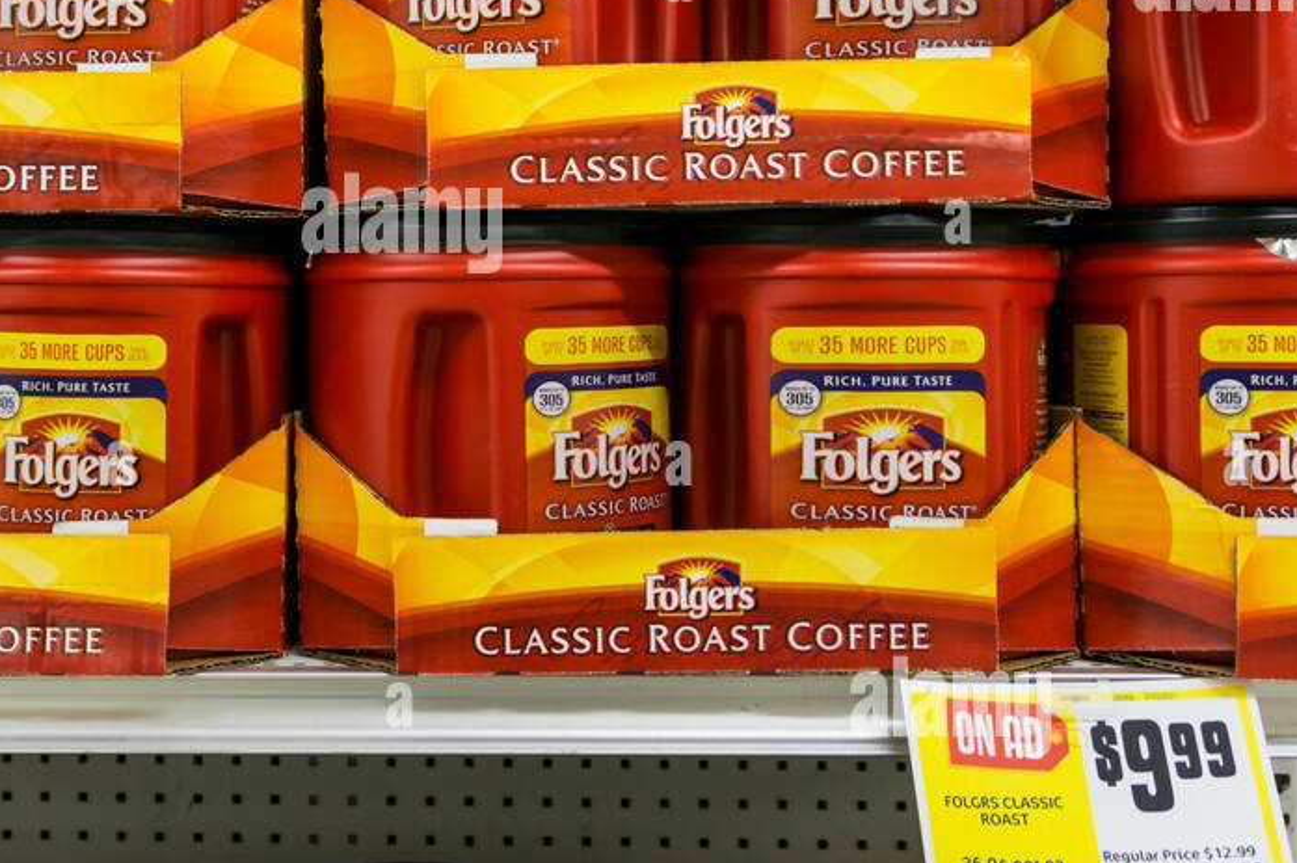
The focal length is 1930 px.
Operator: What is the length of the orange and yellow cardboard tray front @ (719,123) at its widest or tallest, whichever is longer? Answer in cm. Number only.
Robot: 31.6
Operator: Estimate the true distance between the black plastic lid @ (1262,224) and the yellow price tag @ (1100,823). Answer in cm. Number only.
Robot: 25.3
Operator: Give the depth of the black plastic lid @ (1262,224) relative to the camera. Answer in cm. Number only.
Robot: 79.4
